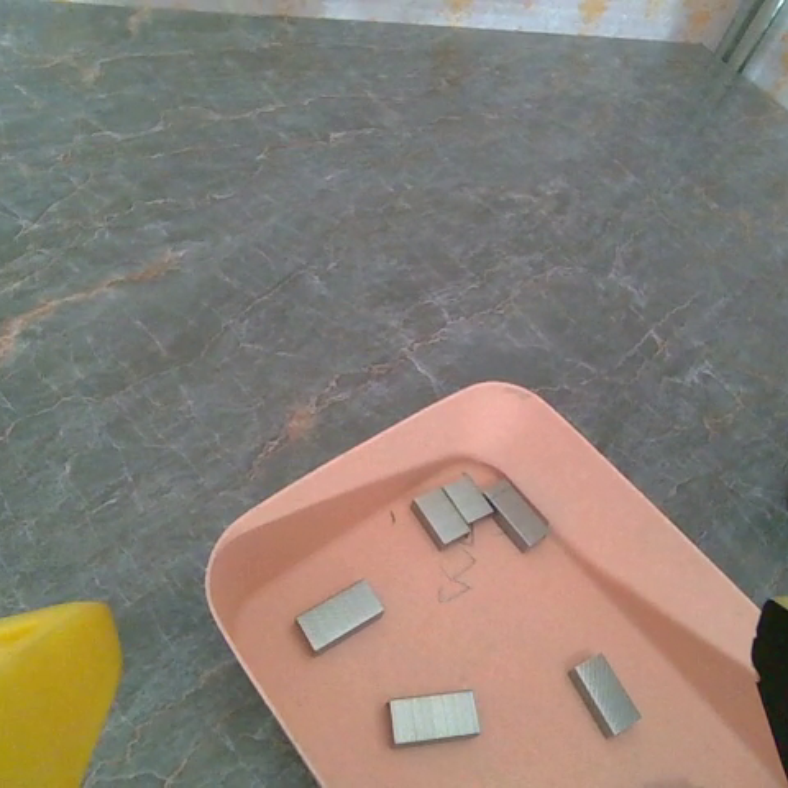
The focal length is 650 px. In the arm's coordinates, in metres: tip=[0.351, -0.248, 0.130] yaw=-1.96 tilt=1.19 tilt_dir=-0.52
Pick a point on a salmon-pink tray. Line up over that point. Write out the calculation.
Salmon-pink tray: pixel (649, 549)
Spot straight below the gripper: (319, 783)
Offset right in the picture ≈ 0.099 m
Offset up in the picture ≈ 0.068 m
Picture right, in the arm's axes = (cos(yaw), sin(yaw)) = (cos(-1.96), sin(-1.96)) = (-0.379, -0.925)
Picture up, in the arm's axes = (-sin(yaw), cos(yaw)) = (0.925, -0.379)
Move = offset right × picture right + offset up × picture up = 0.099 × (-0.379, -0.925) + 0.068 × (0.925, -0.379) = (0.025, -0.117) m
Goal = tip + move = (0.351, -0.248) + (0.025, -0.117) = (0.376, -0.365) m
Length of the move = √(0.025² + (-0.117)²) = 0.120 m
Already lined up (within 0.02 m)? 0.120 ≥ 0.02, so no
